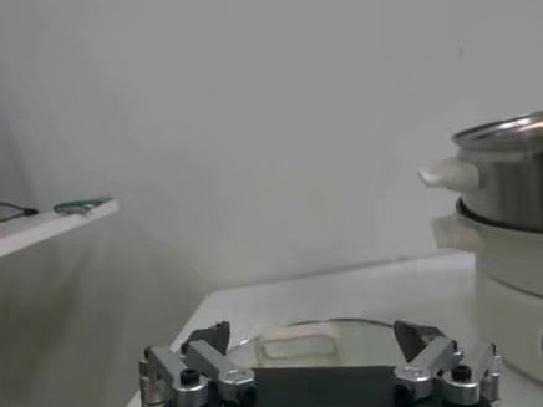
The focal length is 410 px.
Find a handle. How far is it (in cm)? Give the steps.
Pixel: (452, 173)
Endpoints: (419, 174), (478, 174)
Apparent size = 478 - 419 = 59 px
Physical size ≈ 5.2 cm
Distance from the camera = focal length * physical size / apparent size = 410 * 5.2 / 59 = 36.1 cm
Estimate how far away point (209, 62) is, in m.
0.673
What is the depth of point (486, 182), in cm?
34.8
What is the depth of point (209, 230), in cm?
74.8
